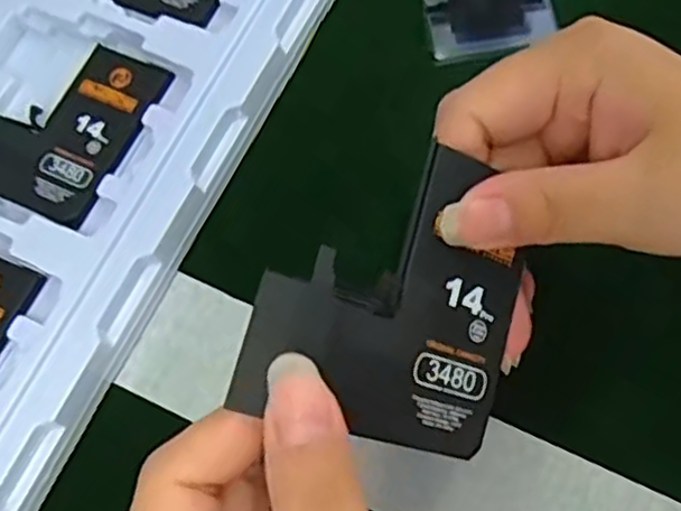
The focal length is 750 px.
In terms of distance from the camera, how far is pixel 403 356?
18.7cm

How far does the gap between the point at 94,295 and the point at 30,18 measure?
14.0 centimetres

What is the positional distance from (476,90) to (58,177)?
0.197 m

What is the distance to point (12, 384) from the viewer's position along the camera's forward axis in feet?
0.971

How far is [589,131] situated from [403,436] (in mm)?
95

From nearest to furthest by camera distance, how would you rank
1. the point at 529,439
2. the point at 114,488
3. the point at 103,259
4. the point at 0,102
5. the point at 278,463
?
the point at 278,463 → the point at 529,439 → the point at 103,259 → the point at 0,102 → the point at 114,488

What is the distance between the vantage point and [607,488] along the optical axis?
263mm

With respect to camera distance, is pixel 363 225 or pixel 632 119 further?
pixel 363 225

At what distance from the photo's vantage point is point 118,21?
0.350 metres

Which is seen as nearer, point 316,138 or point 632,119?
point 632,119

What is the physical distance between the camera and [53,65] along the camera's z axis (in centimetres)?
35.2

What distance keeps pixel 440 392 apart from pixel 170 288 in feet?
0.515

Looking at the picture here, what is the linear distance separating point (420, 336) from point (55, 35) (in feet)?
0.817

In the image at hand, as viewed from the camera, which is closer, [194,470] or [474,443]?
[194,470]

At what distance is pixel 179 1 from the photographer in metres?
0.354

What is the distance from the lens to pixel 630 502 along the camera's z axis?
26.0cm

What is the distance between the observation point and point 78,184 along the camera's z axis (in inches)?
12.83

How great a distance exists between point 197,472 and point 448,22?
24.8cm

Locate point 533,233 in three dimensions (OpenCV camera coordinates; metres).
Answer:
(0.051, -0.005, 0.193)

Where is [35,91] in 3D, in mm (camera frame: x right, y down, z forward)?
(-129, -69, 349)

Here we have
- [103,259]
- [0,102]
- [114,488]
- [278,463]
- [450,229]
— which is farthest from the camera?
[114,488]

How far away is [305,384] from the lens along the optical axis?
0.525 feet

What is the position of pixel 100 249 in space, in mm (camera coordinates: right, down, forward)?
(-92, -1, 306)
